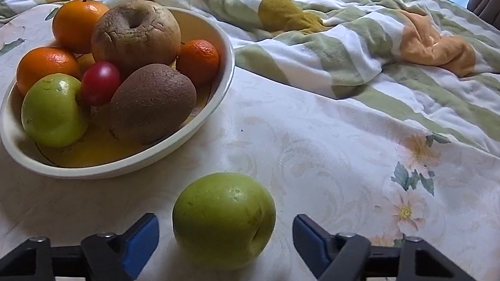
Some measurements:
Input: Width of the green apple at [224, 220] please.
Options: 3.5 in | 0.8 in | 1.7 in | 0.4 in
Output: 1.7 in
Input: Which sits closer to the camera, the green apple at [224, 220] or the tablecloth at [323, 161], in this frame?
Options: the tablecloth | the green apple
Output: the green apple
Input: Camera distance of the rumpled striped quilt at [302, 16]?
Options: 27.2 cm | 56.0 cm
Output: 56.0 cm
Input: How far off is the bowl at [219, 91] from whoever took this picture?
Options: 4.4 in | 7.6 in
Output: 7.6 in
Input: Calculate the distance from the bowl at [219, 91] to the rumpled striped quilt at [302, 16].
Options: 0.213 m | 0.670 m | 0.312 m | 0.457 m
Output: 0.457 m
